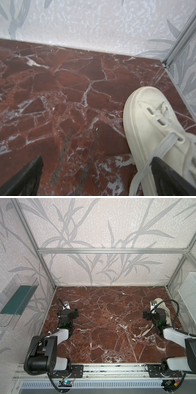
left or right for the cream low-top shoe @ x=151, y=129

Right

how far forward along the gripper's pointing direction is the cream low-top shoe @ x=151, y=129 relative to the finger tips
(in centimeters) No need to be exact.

8 centimetres

